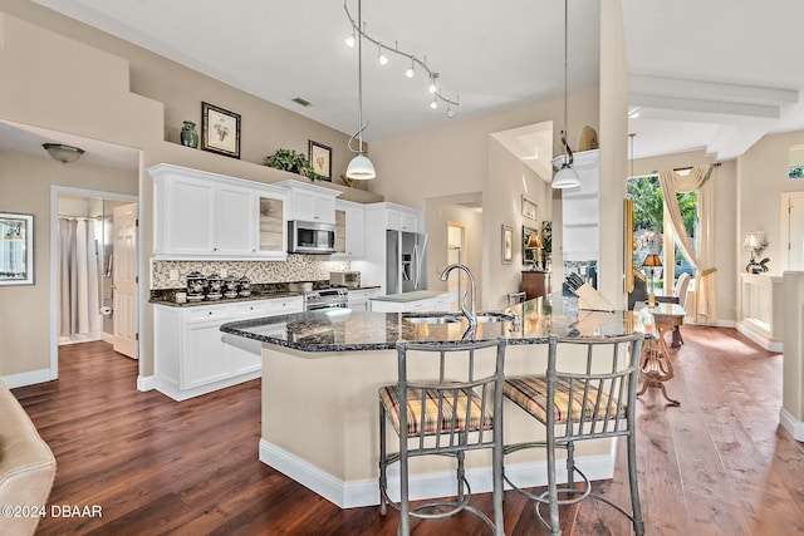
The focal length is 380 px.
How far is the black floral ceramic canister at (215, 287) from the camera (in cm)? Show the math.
Endpoints: (213, 274), (214, 300)
Actual span ≈ 28.3 cm
Span in the image = √((214 − 213)² + (300 − 274)²) = 26 px
Distance from the camera = focal length × actual span ÷ span in the image = 380 × 28.3 ÷ 26 = 413.6 cm
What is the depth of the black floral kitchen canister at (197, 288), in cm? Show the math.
Endpoints: (196, 271), (196, 301)
Actual span ≈ 30.5 cm
Span in the image = 301 − 271 = 30 px
Distance from the camera = focal length × actual span ÷ span in the image = 380 × 30.5 ÷ 30 = 386.3 cm
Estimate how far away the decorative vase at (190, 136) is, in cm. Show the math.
Endpoints: (190, 121), (190, 147)
Actual span ≈ 28.9 cm
Span in the image = 147 − 121 = 26 px
Distance from the camera = focal length × actual span ÷ span in the image = 380 × 28.9 ÷ 26 = 422.4 cm
